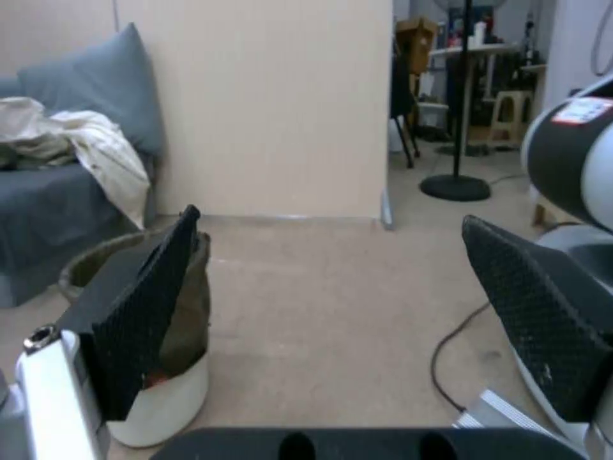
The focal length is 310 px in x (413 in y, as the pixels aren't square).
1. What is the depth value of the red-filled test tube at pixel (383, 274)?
can't see any red-filled test tube
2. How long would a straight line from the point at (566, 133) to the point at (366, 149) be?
1006 mm
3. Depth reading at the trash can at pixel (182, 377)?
580 mm
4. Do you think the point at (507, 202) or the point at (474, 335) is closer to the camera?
the point at (474, 335)
